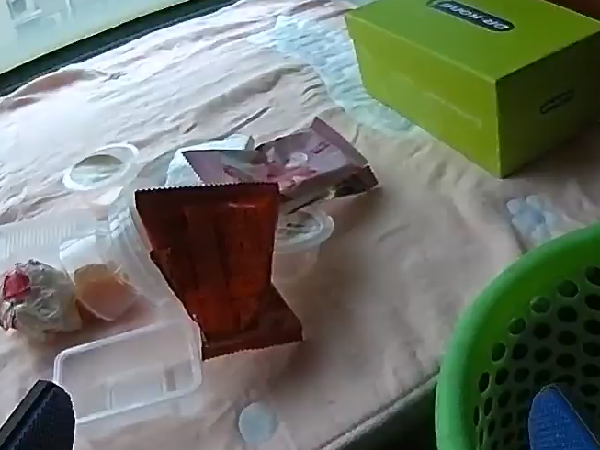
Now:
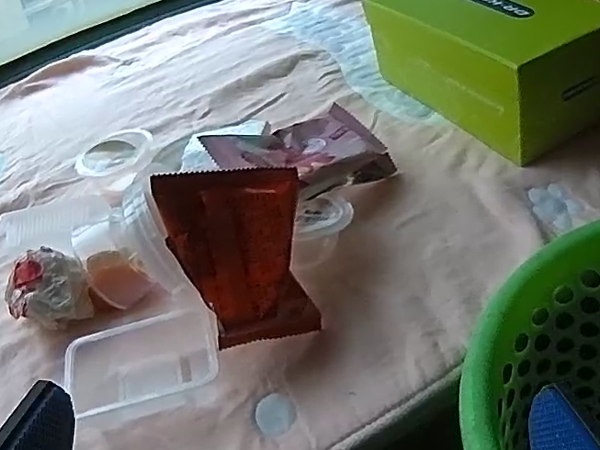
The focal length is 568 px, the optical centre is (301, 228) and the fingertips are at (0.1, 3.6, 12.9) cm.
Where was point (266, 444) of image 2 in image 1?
out of view
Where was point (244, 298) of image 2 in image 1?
[226, 310]
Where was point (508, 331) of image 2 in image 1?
[484, 342]
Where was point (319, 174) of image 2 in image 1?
[301, 188]
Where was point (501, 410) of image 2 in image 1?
[477, 418]
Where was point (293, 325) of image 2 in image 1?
[274, 336]
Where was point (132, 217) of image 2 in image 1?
[118, 231]
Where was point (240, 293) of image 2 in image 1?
[222, 305]
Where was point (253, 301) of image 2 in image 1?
[234, 313]
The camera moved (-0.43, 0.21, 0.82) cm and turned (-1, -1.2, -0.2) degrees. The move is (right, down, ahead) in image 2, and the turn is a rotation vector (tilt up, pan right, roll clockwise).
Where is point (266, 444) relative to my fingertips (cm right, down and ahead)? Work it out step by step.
In image 1: out of view, so can't triangulate
Depth ≈ 27.0 cm
Right of the camera ≈ -1.8 cm
Down from the camera ≈ 10.9 cm
From the fingertips = (right, down, depth) − fingertips = (-1.8, 10.9, 27.0) − (0.1, 3.6, 12.9) = (-1.9, 7.3, 14.1) cm
Between the fingers? no
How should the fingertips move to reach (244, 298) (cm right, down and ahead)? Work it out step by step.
In image 1: (226, 310)
Lens distortion: small
With the camera's turn undone = (226, 310) rotated by (1, 1.2, 0.2) degrees = (238, 299)
Shift in x = 238 − 244 = -6 px, too small to triangulate
Depth ≈ 28.8 cm
Right of the camera = (x − centre x) × depth / focal length = (244 − 301) × 28.8 / 568 = -2.9 cm
Down from the camera = (y − centre y) × depth / focal length = (298 − 228) × 28.8 / 568 = 3.5 cm
From the fingertips = (right, down, depth) − fingertips = (-2.9, 3.5, 28.8) − (0.1, 3.6, 12.9) = (-3.0, -0.1, 15.9) cm
Between the fingers? no
